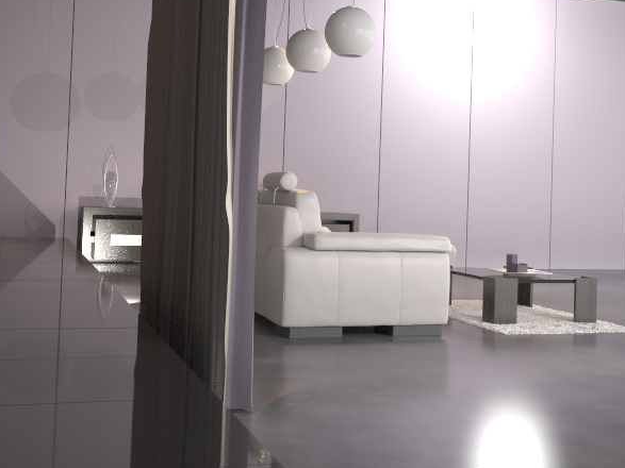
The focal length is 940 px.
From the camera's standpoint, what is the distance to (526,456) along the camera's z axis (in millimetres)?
2766

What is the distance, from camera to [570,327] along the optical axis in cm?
545

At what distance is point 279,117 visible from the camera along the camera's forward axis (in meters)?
9.10

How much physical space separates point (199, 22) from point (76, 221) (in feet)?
18.4

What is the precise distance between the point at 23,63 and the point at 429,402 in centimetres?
615

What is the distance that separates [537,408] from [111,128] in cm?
609

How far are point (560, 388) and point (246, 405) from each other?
132 centimetres

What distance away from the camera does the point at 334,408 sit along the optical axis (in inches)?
131

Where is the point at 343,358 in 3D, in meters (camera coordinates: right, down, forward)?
(0.14, 0.56, 4.31)

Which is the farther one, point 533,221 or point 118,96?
point 533,221

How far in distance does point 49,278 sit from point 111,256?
3.78m

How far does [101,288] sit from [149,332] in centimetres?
127

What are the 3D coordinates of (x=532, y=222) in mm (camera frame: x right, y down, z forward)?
(2357, -118, 9991)

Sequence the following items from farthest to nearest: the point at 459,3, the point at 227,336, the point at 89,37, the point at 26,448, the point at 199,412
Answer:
the point at 459,3, the point at 89,37, the point at 227,336, the point at 199,412, the point at 26,448

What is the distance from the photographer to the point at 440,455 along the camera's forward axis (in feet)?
9.06

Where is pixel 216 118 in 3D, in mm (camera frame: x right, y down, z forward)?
(-289, -349, 2849)

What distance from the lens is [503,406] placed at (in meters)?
3.41

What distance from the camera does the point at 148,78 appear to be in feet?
14.6

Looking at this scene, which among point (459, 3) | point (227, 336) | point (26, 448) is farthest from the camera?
point (459, 3)

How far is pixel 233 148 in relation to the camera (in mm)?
3128

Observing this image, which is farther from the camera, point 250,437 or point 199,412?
point 199,412

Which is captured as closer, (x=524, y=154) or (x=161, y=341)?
(x=161, y=341)

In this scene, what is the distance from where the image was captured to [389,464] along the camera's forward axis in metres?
2.66
